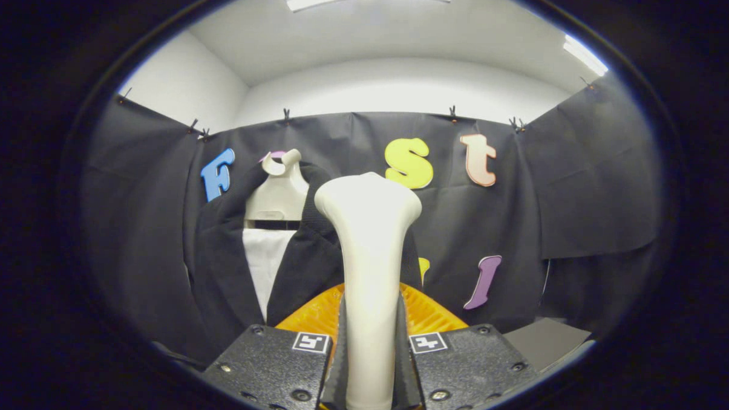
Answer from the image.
The spot at pixel (x=424, y=158) lies at roughly 75.6 centimeters from the camera.
As the crow flies, the dark jacket @ (x=230, y=270) to the spot at pixel (x=542, y=227) is 106.7 centimeters.
From the lens, the dark jacket @ (x=230, y=270) is about 23.1 centimeters away.
Between the spot at pixel (x=412, y=143) and the cream-white garment steamer @ (x=368, y=245), the distance is 75.0 centimeters.
A straight line from the spot at pixel (x=227, y=313) to the spot at pixel (x=296, y=210) would be 23.7 centimeters long.
The camera is separated from the cream-white garment steamer @ (x=368, y=245) by 12.2 centimeters.
For the spot at pixel (x=412, y=143) versus the spot at pixel (x=296, y=210), closer to the camera is the spot at pixel (x=296, y=210).
